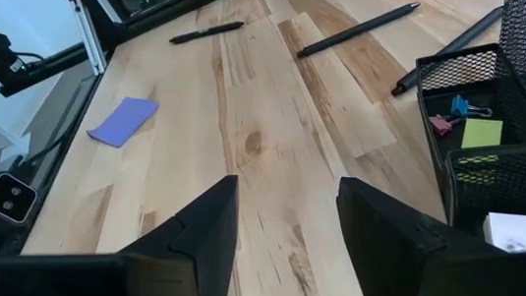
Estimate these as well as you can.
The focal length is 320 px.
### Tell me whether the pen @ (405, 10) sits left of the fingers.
no

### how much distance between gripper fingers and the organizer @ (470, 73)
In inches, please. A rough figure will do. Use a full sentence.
Distance from the claw tips to the organizer @ (470, 73) is estimated at 8 inches.

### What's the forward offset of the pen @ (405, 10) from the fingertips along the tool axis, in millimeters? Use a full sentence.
For the fingertips to be even with the pen @ (405, 10), the arm must advance 284 millimeters.

